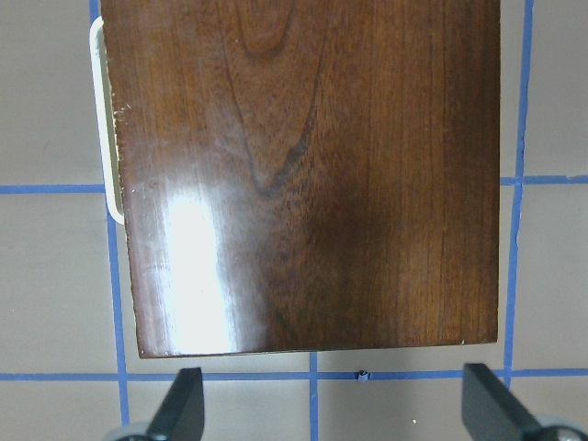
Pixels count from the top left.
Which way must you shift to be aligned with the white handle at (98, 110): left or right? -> left
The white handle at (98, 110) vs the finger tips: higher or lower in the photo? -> higher
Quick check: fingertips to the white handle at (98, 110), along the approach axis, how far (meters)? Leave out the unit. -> 0.335
